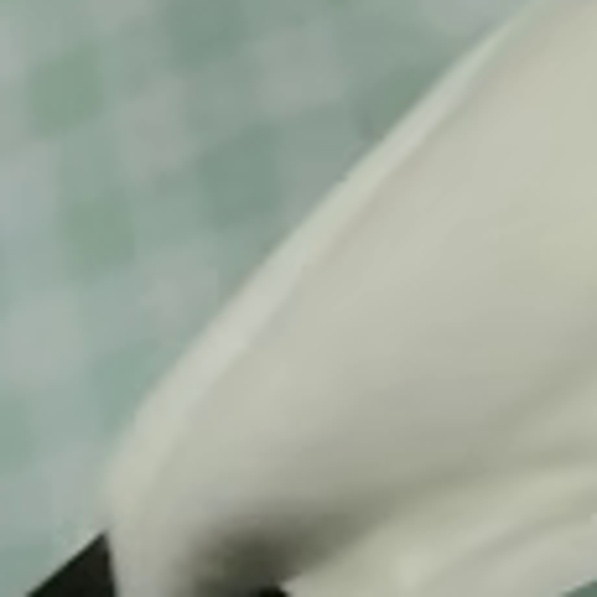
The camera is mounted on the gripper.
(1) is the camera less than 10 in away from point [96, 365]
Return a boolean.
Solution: false
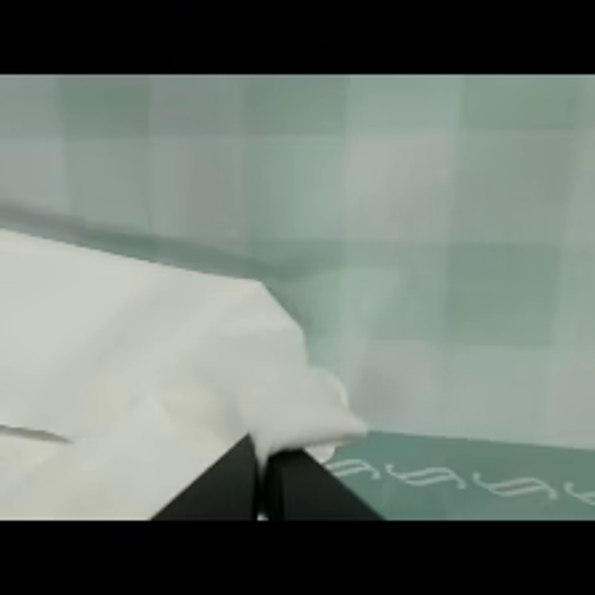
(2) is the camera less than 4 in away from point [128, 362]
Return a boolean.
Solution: false
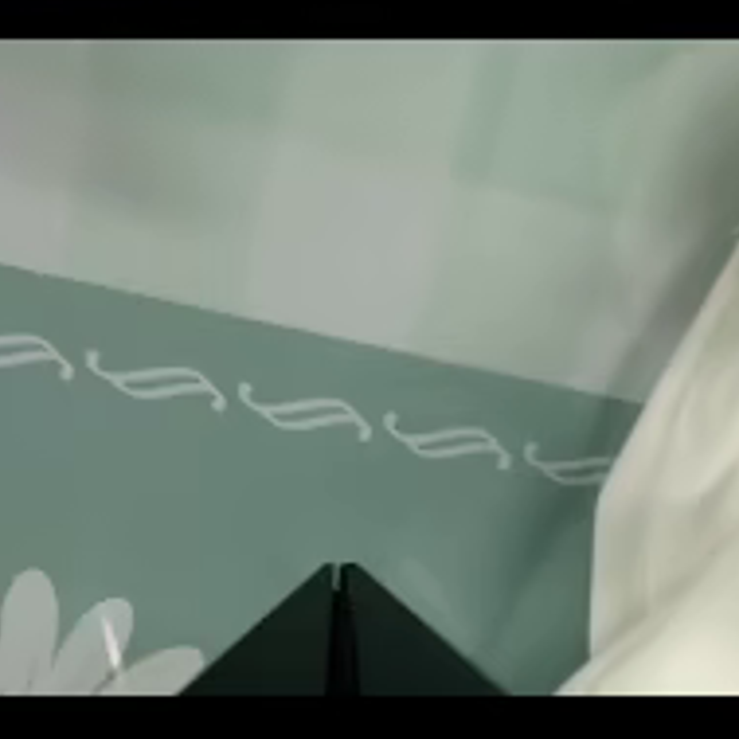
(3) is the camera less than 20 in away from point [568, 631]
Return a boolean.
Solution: true
